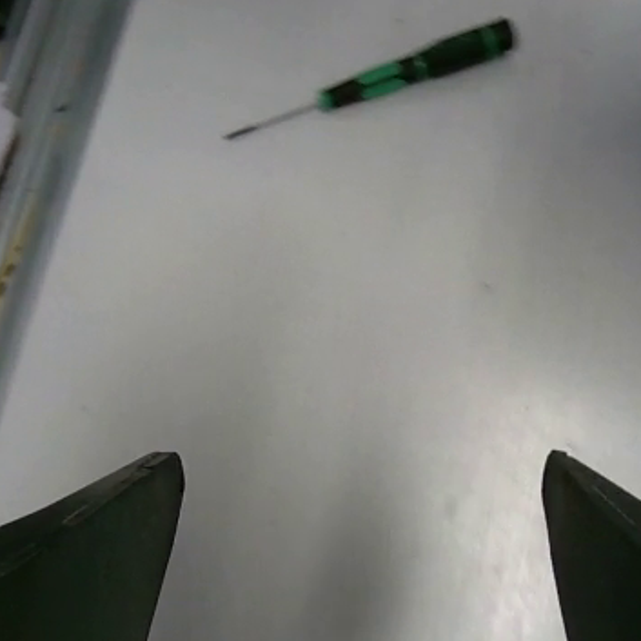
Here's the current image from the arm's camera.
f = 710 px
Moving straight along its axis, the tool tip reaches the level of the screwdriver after 261 millimeters.
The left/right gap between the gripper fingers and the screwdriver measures 45 millimeters right.
